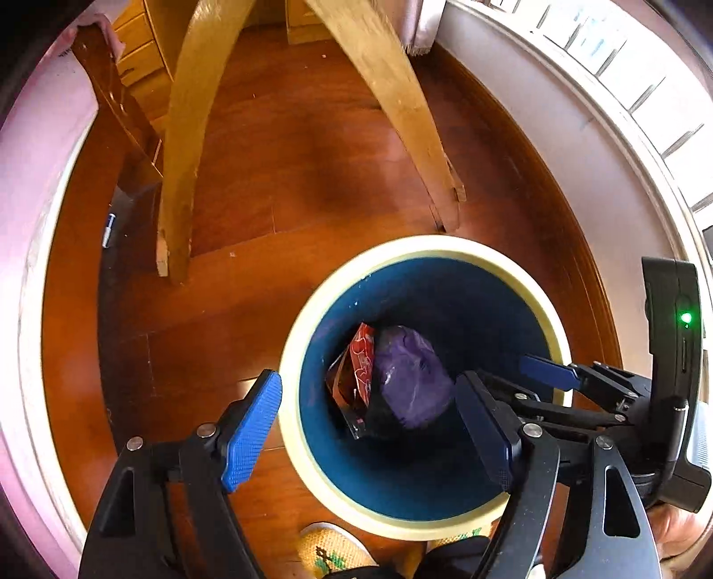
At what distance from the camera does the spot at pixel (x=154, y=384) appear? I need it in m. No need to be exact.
0.39 m.
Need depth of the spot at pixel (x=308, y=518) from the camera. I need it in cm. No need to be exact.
38 cm.
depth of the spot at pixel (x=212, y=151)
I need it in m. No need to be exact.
0.49 m.
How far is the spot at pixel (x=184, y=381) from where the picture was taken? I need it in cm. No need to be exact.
40 cm.
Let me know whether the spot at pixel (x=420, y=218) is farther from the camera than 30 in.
Nope.
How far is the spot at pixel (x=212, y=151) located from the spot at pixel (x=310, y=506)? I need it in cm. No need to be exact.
77 cm.
